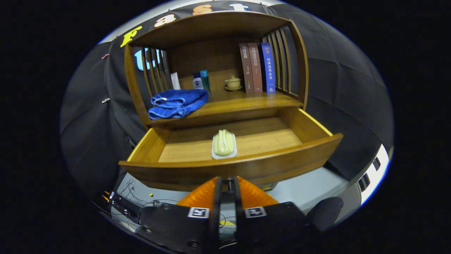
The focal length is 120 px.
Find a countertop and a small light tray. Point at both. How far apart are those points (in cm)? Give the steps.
Countertop: pixel (253, 100), depth: about 36.8 cm
Small light tray: pixel (215, 153), depth: about 30.6 cm
Difference in the image plane: about 22.3 cm
Depth difference = 36.8 - 30.6 = 6.2 cm
Total distance = sqrt(difference in the image plane^2 + depth difference^2) = sqrt(22.3^2 + 6.2^2) = 23.1 cm
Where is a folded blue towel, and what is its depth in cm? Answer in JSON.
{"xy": [177, 102], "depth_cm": 33.0}
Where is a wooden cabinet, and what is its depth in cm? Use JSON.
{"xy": [218, 70], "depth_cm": 53.3}
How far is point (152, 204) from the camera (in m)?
0.667
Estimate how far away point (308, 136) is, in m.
0.277
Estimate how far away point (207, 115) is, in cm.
31.9
